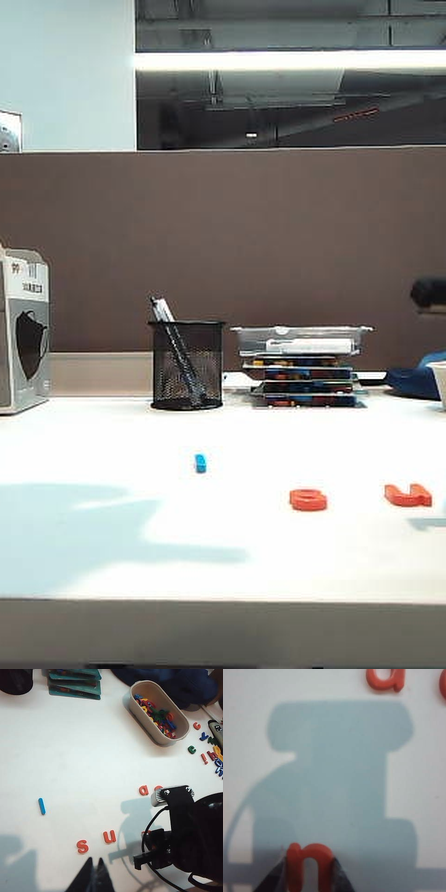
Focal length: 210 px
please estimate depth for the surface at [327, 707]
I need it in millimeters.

123 mm

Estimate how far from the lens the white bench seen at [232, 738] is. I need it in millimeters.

124 mm

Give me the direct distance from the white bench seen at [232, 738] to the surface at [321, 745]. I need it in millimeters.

52 mm

